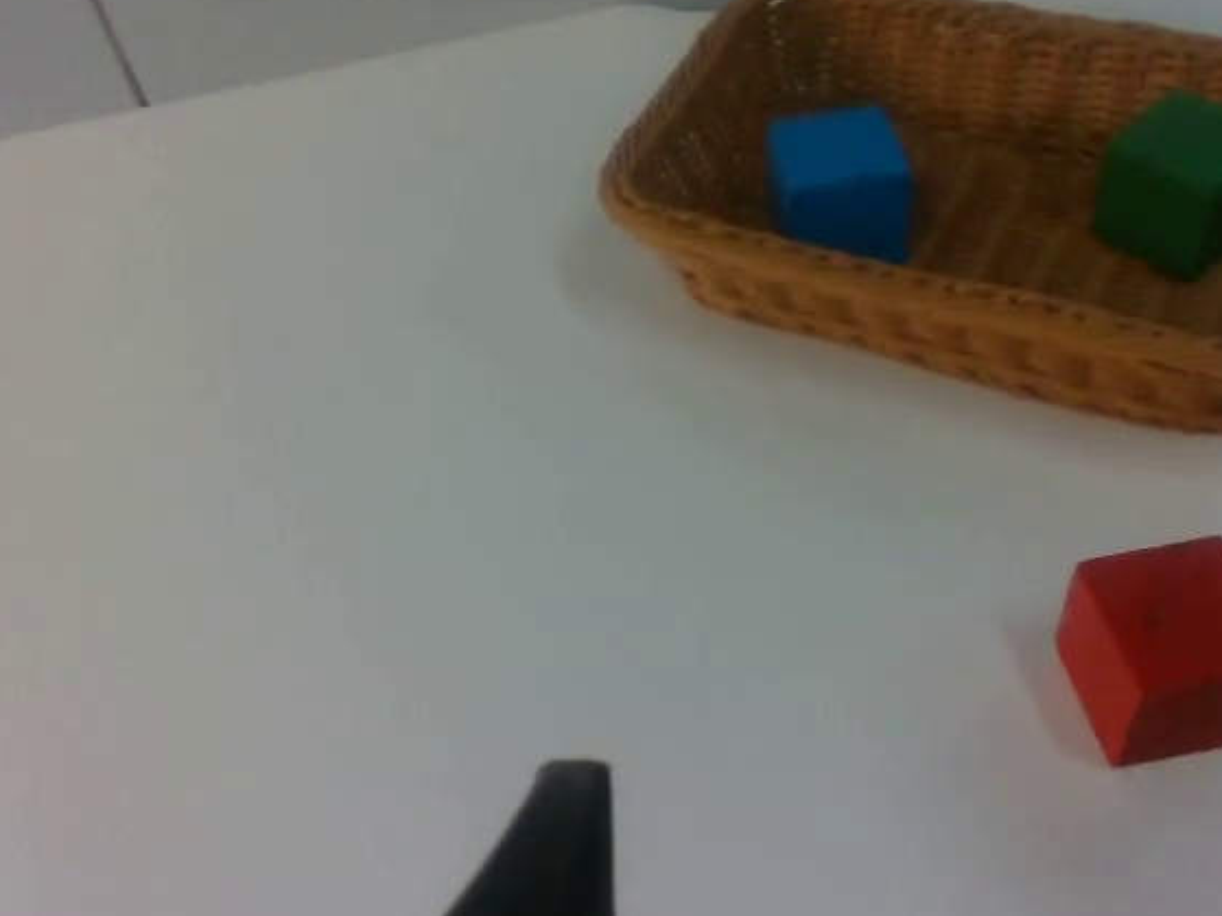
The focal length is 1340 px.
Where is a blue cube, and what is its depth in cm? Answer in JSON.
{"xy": [838, 162], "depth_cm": 54.6}
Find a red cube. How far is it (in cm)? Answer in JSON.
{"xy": [1177, 659], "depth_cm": 40.1}
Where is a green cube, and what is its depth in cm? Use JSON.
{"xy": [1192, 167], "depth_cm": 52.5}
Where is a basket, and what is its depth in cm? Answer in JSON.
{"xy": [1006, 97], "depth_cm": 61.5}
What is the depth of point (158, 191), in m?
0.672
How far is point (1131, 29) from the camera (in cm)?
58.5
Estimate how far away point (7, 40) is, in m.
0.674
